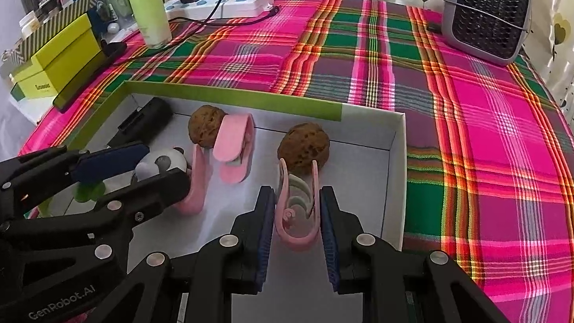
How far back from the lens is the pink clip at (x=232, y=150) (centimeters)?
It's about 13.7 centimeters away.

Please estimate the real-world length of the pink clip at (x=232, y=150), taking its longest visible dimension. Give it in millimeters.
Roughly 45 millimeters.

